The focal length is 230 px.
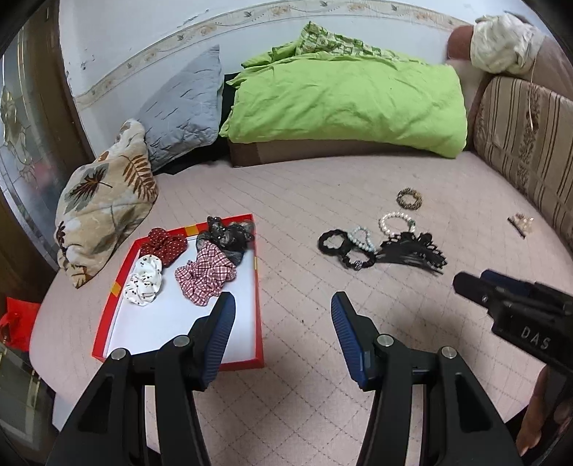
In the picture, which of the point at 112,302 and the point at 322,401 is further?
the point at 112,302

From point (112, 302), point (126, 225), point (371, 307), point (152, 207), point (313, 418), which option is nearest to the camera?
point (313, 418)

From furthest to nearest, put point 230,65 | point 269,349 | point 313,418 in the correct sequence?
point 230,65 > point 269,349 > point 313,418

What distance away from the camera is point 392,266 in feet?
0.990

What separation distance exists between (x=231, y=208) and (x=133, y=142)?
42.3 centimetres

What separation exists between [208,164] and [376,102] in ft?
1.787

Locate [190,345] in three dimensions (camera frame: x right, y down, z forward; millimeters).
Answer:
(-37, 43, 74)

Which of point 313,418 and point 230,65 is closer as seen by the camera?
point 313,418

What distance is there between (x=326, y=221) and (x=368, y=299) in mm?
172

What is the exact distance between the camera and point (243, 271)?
0.327m

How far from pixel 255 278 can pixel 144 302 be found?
7.37 inches

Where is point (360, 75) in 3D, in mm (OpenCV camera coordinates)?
(207, -439, 489)

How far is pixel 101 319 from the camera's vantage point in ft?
0.806

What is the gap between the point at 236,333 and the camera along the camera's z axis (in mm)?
249

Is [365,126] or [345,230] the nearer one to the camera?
[345,230]

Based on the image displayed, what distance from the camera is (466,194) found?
15.52 inches

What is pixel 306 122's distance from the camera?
52.3cm

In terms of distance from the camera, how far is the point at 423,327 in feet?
0.721

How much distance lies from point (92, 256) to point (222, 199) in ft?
1.157

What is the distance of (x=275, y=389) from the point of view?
0.645 feet

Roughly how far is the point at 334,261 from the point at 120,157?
59.2 cm

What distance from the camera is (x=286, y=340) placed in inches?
9.52

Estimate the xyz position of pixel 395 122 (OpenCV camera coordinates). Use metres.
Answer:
(0.280, -0.285, 0.480)
